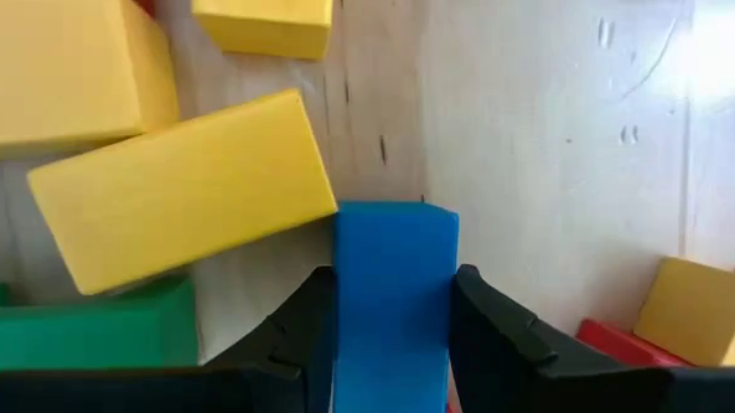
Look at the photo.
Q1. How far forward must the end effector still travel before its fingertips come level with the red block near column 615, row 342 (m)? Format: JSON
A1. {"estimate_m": 0.007}

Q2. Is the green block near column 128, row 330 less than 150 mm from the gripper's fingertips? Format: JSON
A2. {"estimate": true}

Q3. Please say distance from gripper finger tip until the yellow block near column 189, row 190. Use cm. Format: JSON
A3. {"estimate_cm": 5.8}

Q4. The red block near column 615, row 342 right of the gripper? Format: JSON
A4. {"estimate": true}

